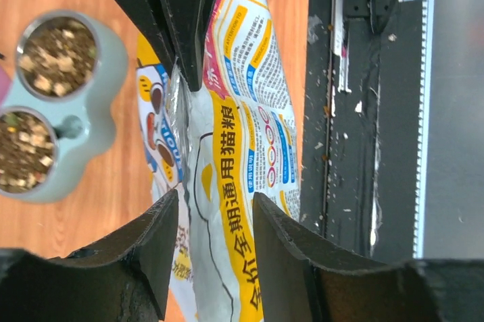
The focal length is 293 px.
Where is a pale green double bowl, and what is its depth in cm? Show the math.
Pixel: (89, 126)
Edge pixels: (20, 199), (96, 20)
Apparent size = sqrt((96 - 20)**2 + (199 - 20)**2) = 194 px
Actual size ~ 28.2 cm
Depth = focal length * actual size / apparent size = 293 * 28.2 / 194 = 42.6 cm
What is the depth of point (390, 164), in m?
0.40
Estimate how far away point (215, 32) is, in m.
0.22
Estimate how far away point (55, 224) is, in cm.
47.0
